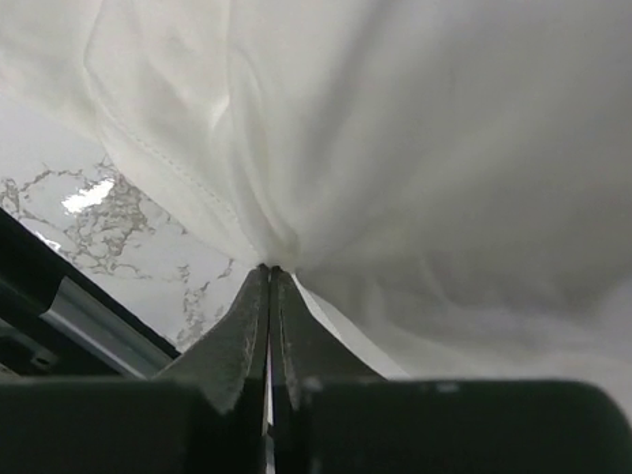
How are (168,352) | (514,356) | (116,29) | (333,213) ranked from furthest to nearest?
(168,352)
(514,356)
(333,213)
(116,29)

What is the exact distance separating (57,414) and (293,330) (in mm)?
68

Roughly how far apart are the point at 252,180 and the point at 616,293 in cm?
13.7

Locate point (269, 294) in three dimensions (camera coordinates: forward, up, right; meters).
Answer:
(0.123, -0.013, -0.011)

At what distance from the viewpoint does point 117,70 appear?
13.7 centimetres

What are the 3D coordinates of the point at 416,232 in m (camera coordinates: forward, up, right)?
(0.188, 0.002, 0.034)

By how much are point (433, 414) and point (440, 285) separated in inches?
6.98

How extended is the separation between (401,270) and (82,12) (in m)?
0.136

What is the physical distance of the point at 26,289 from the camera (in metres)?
0.233

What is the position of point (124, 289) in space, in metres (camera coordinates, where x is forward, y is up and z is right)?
(0.221, -0.022, -0.081)

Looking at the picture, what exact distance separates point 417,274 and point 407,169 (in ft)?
0.167

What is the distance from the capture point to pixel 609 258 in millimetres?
188

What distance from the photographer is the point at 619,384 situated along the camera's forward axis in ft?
0.769

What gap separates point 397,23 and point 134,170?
90 mm

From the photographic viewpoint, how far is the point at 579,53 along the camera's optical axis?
135mm

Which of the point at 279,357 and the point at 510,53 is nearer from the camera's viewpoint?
the point at 279,357

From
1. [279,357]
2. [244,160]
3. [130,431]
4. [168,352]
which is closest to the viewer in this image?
[130,431]

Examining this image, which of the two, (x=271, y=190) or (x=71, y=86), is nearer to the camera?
(x=71, y=86)

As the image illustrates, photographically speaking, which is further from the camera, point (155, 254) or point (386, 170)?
point (155, 254)

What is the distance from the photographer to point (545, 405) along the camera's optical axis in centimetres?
3.5

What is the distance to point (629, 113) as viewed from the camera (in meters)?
0.147

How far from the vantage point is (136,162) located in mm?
160

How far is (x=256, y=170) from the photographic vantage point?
16.2 cm
